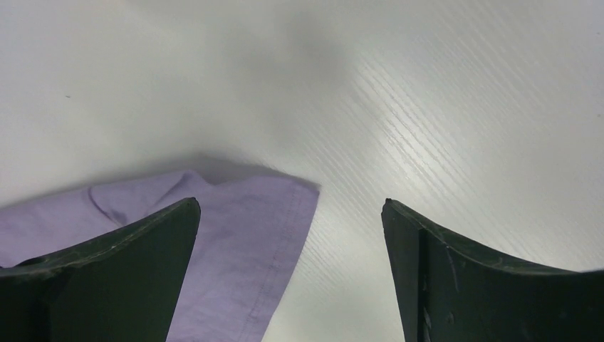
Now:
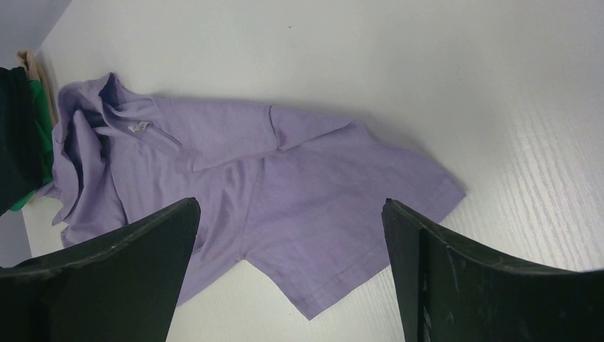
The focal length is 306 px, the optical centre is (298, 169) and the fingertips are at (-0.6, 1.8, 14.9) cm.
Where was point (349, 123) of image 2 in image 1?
[183, 175]
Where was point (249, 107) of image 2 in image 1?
[64, 200]
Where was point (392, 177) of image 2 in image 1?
[252, 203]
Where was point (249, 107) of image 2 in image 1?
[63, 200]
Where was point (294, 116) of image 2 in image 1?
[121, 190]
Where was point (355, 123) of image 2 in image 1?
[189, 173]
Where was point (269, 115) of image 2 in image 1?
[92, 200]
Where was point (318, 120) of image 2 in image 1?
[149, 185]
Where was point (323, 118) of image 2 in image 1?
[154, 181]
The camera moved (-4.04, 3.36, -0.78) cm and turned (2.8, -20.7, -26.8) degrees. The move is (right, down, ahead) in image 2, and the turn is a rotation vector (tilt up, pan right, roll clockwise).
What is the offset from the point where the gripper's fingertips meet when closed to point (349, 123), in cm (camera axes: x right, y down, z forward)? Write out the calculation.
In image 1: (183, 175)
Lens distortion: small
With the camera's turn undone = (183, 175) rotated by (-2.8, 20.7, 26.8) degrees = (300, 164)
Disparity in x = 300 - 349 = -49 px
Pixels from centre = 300 - 298 = 2 px
Depth = (focal length * move right - pixels from centre * move ahead) / disparity = (306 * (-4.04) - 2 * (-0.78)) / (-49) = (-1236.24 - (-1.56)) / (-49) = -1234.68 / (-49) = 25.2 cm
Right of the camera = (x - centre x) * depth / focal length = (349 - 298) * 25.2 / 306 = 4.2 cm
Down from the camera = (y - centre y) * depth / focal length = (123 - 169) * 25.2 / 306 = -3.8 cm
Offset = (right, down, depth) - fingertips = (4.2, -3.8, 25.2) - (-0.6, 1.8, 14.9) = (4.8, -5.6, 10.3) cm
Between the fingers? no
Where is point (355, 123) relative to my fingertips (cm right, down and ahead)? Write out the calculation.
In image 1: (189, 173)
Lens distortion: small
With the camera's turn undone = (189, 173) rotated by (-2.8, 20.7, 26.8) degrees = (306, 165)
Disparity in x = 306 - 355 = -49 px
Pixels from centre = 306 - 298 = 8 px
Depth = (focal length * move right - pixels from centre * move ahead) / disparity = (306 * (-4.04) - 8 * (-0.78)) / (-49) = (-1236.24 - (-6.24)) / (-49) = -1230 / (-49) = 25.1 cm
Right of the camera = (x - centre x) * depth / focal length = (355 - 298) * 25.1 / 306 = 4.7 cm
Down from the camera = (y - centre y) * depth / focal length = (123 - 169) * 25.1 / 306 = -3.8 cm
Offset = (right, down, depth) - fingertips = (4.7, -3.8, 25.1) - (-0.6, 1.8, 14.9) = (5.3, -5.6, 10.2) cm
Between the fingers? no
